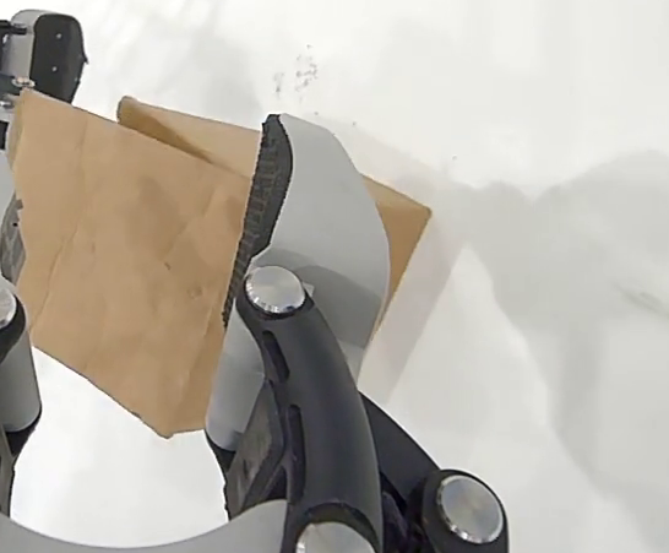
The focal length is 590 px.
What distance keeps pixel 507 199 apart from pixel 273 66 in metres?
0.123

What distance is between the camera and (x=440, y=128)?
217mm

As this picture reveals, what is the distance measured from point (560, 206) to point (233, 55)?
0.168m

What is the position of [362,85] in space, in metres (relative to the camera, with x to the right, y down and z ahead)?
(0.012, -0.074, 0.236)

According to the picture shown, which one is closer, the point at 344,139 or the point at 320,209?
the point at 320,209

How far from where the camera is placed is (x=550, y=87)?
0.637 ft

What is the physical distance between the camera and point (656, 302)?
18.2 centimetres

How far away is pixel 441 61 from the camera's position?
215mm

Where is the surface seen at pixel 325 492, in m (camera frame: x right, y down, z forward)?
(-0.002, 0.023, 0.071)

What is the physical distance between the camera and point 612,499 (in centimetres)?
19.0

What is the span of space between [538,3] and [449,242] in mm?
82

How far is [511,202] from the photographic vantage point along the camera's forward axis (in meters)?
0.204

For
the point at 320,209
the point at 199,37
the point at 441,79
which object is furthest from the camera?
the point at 199,37

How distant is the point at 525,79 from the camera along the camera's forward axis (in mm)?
199

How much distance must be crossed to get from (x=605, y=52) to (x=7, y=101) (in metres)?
0.202

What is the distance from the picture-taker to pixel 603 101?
186 mm

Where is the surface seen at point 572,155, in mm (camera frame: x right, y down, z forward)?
(68, -36, 192)

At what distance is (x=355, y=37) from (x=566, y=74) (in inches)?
3.22

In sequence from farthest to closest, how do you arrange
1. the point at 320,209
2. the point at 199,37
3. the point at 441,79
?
the point at 199,37, the point at 441,79, the point at 320,209

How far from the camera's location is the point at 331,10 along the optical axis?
24.3 centimetres

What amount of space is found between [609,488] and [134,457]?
24.0 centimetres
